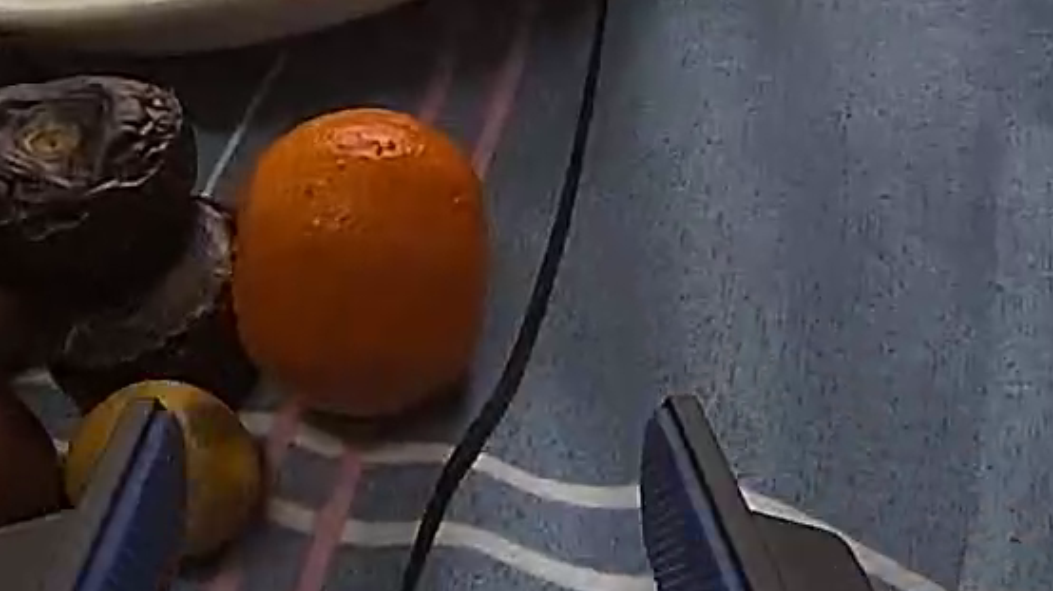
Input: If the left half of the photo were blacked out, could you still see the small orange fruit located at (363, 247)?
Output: No
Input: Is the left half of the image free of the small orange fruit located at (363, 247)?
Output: No
